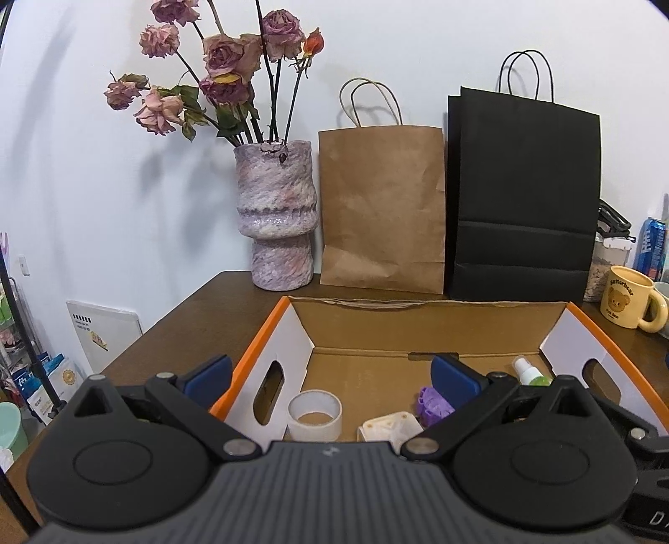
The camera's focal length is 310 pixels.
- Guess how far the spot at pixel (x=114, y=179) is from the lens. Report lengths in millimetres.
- About 634 mm from the camera.
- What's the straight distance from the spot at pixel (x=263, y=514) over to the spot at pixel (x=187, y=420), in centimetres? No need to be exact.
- That's roughly 4 cm.
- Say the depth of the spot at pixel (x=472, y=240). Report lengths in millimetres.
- Estimated at 429 mm.
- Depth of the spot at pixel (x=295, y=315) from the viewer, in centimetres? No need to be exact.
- That's 33 cm.
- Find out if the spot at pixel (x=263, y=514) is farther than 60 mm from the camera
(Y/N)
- N
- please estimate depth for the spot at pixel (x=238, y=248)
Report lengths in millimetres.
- About 636 mm.
